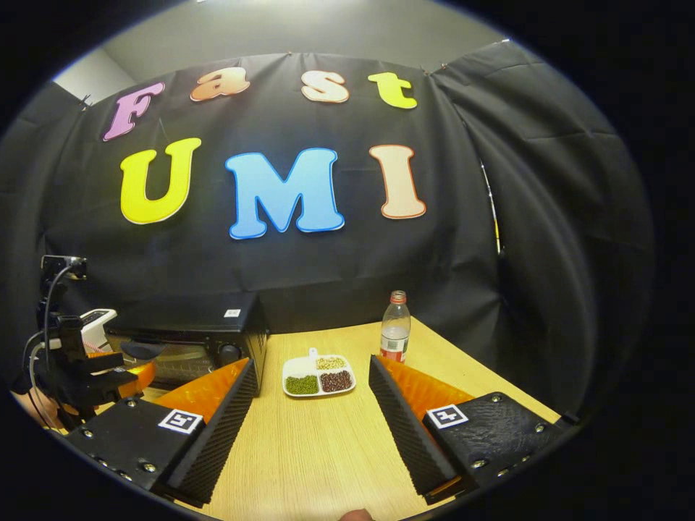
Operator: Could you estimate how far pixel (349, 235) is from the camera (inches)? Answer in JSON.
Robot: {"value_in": 27.1}
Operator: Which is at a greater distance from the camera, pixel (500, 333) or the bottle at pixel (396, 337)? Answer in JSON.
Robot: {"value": "pixel (500, 333)"}
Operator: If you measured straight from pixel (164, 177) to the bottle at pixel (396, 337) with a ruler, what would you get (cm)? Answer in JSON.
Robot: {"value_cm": 82.0}
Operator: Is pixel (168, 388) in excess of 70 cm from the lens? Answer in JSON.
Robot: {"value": false}
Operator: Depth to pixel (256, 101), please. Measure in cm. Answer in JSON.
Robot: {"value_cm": 58.1}
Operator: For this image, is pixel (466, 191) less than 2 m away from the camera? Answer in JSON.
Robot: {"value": true}
